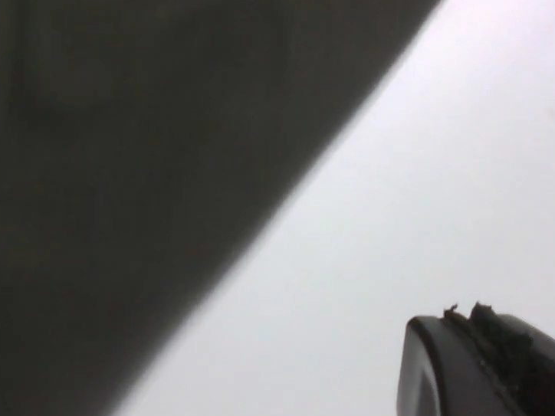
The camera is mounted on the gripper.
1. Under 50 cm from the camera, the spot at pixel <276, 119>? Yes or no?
Yes.
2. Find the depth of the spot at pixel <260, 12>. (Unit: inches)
Looking through the camera, the spot at pixel <260, 12> is about 12.8 in away.
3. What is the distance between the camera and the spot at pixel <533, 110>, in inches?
The spot at pixel <533, 110> sits 12.6 in from the camera.
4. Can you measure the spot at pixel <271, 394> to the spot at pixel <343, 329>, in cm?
The distance separating the spot at pixel <271, 394> and the spot at pixel <343, 329> is roughly 4.0 cm.
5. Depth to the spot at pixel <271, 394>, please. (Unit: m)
The spot at pixel <271, 394> has a depth from the camera of 0.286 m.
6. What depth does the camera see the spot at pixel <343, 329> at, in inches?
The depth of the spot at pixel <343, 329> is 11.6 in.
